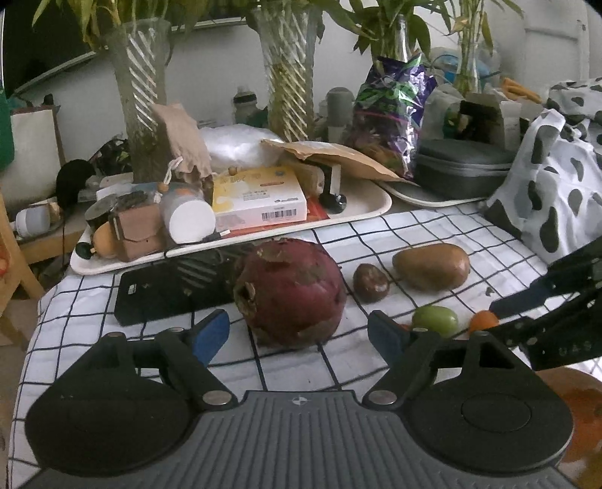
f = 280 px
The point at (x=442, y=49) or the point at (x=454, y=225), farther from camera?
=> point at (x=442, y=49)
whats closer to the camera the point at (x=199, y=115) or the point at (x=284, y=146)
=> point at (x=284, y=146)
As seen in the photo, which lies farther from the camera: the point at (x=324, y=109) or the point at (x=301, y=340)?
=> point at (x=324, y=109)
